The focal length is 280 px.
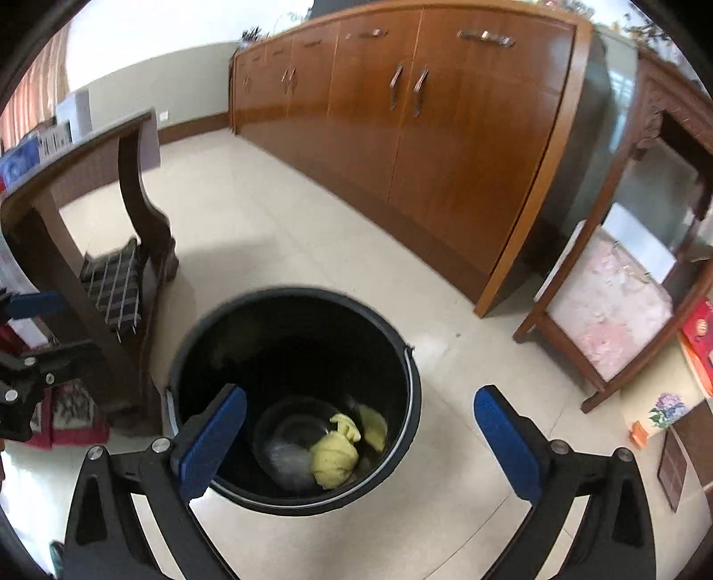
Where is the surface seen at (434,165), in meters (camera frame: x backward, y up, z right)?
(-0.587, 0.347, 0.184)

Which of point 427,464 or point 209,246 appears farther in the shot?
point 209,246

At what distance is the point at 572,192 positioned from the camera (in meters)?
0.553

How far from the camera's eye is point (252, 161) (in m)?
1.290

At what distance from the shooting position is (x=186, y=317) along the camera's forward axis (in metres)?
0.550

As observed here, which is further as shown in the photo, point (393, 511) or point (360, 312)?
point (393, 511)

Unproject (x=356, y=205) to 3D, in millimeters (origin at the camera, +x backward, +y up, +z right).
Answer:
(-918, 359, -11)

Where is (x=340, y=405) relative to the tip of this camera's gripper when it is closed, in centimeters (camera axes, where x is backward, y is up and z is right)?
(-29.5, -12.3, -3.1)

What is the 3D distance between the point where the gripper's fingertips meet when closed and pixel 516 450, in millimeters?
79

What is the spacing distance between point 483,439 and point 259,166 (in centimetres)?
148.3

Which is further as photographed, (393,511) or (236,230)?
(236,230)

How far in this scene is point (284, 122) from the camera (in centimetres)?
109.1

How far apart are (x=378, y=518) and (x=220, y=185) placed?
1.328 m

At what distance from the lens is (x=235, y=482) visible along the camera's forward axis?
21.0cm

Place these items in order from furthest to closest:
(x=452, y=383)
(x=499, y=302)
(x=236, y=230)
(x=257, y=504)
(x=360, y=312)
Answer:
(x=236, y=230) > (x=499, y=302) > (x=452, y=383) > (x=360, y=312) > (x=257, y=504)

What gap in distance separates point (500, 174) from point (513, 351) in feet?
1.354

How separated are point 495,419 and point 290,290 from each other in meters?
0.265

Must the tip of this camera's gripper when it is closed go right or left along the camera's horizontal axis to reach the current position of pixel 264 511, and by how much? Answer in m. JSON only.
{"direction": "left", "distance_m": 0.071}

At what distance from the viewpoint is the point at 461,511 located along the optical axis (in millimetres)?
342

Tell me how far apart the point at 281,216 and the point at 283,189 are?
0.235 meters

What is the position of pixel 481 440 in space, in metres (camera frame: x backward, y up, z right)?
(-0.436, -0.250, 0.231)

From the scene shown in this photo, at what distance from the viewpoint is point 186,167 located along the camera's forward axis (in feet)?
4.107

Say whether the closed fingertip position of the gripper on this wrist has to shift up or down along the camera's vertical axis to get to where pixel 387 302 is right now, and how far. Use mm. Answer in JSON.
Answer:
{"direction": "up", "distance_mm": 48}

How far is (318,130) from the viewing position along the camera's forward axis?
2.969ft

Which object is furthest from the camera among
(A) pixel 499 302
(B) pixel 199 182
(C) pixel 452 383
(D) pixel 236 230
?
(B) pixel 199 182

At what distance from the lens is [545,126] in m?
0.332

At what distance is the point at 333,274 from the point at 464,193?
382 millimetres
